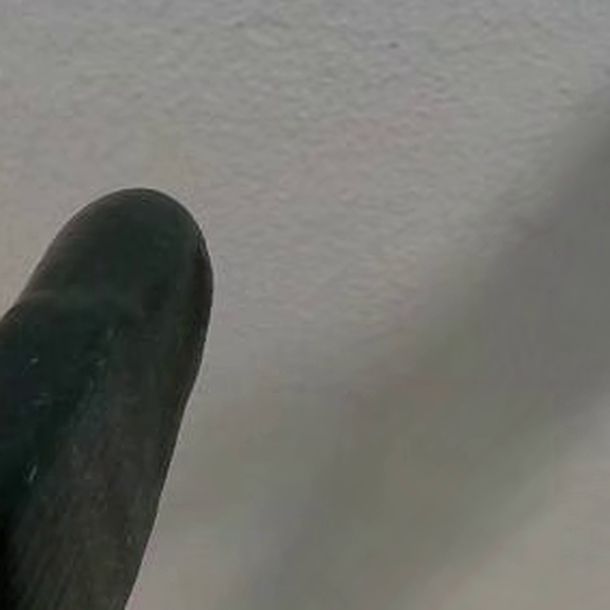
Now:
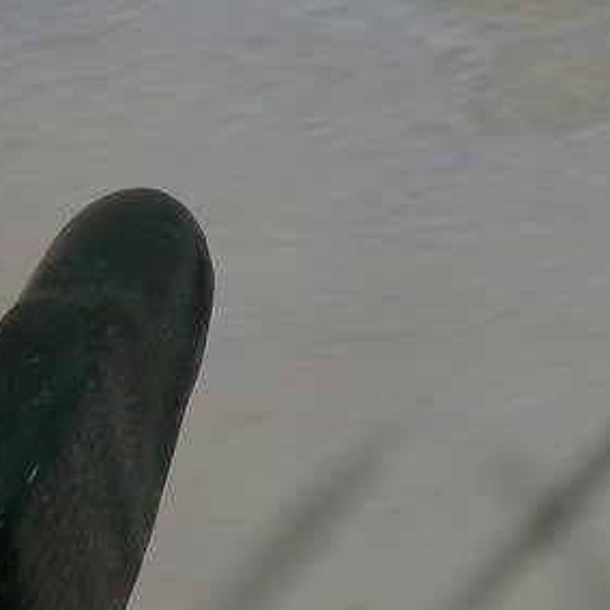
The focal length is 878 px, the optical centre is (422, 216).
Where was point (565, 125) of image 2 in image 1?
out of view
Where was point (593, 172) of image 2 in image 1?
out of view
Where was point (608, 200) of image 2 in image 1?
out of view
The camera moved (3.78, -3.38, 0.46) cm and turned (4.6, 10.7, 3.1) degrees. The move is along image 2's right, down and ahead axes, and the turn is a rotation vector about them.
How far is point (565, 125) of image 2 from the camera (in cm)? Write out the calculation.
In image 1: out of view, so can't triangulate
Depth ≈ 19.9 cm
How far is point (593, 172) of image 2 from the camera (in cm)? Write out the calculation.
In image 1: out of view, so can't triangulate
Depth ≈ 21.2 cm
